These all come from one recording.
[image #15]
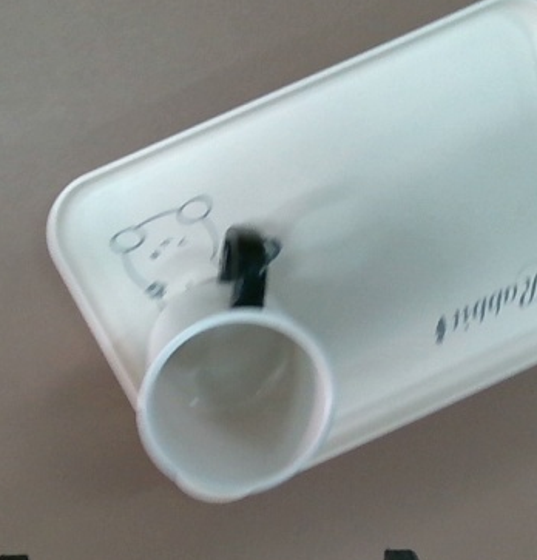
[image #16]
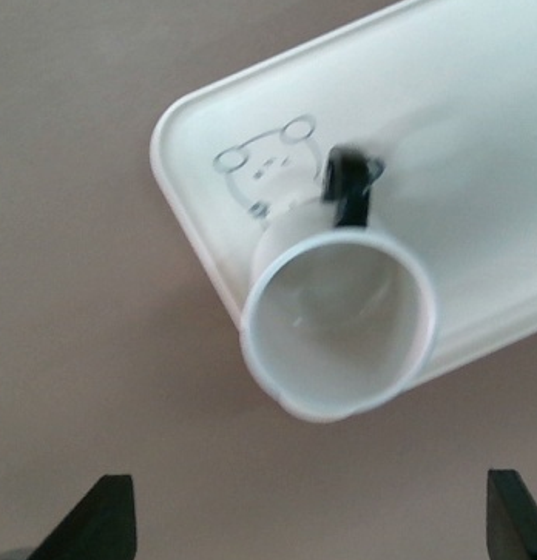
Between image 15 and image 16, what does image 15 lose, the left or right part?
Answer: left
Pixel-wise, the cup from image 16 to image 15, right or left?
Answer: left
